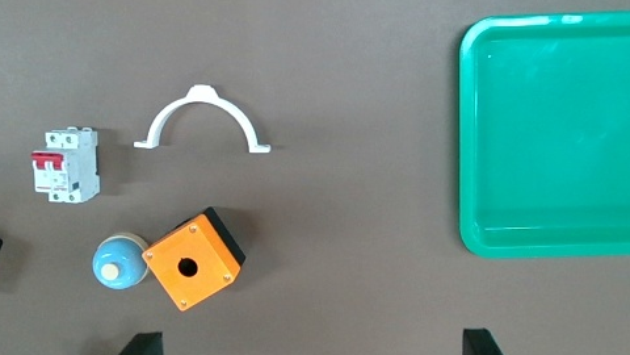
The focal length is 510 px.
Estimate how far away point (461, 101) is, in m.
0.55
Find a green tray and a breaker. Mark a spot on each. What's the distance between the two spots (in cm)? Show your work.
Green tray: at (610, 125), depth ~ 56.7 cm
Breaker: at (64, 166), depth ~ 52.5 cm
Gap in the image plane ~ 59.1 cm
Depth gap = 56.7 - 52.5 = 4.2 cm
Total distance = sqrt(gap in the image plane**2 + depth gap**2) = sqrt(59.1**2 + 4.2**2) = 59.2 cm
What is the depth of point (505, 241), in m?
0.58
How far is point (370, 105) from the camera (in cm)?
57.1
